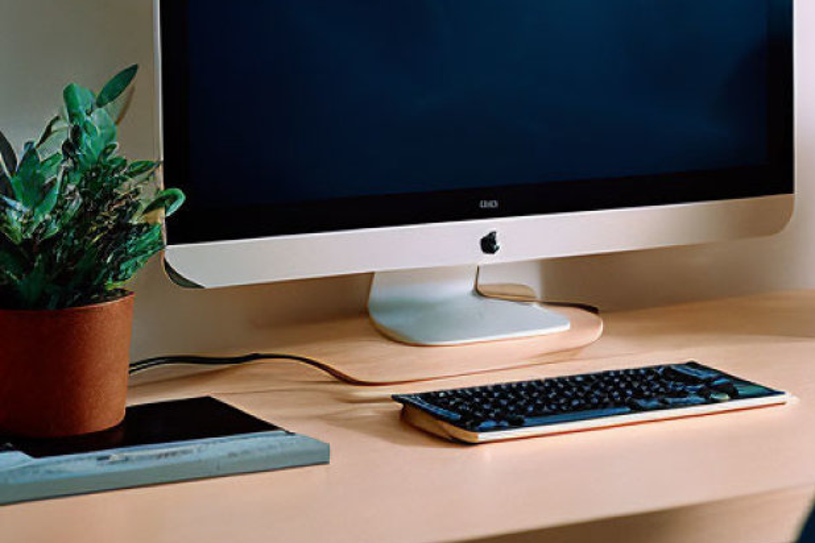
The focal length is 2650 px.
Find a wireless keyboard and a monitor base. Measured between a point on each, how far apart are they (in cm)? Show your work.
Wireless keyboard: at (583, 401), depth ~ 195.7 cm
Monitor base: at (451, 309), depth ~ 218.4 cm
Difference in the image plane ~ 13.0 cm
Depth difference = 218.4 - 195.7 = 22.7 cm
Straight-line distance = sqrt(difference in the image plane**2 + depth difference**2) = sqrt(13.0**2 + 22.7**2) = 26.2 cm
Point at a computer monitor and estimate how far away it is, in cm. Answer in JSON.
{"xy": [470, 25], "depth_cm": 210.7}
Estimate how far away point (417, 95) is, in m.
2.097
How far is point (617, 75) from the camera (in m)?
2.172
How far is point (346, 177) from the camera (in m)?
2.079
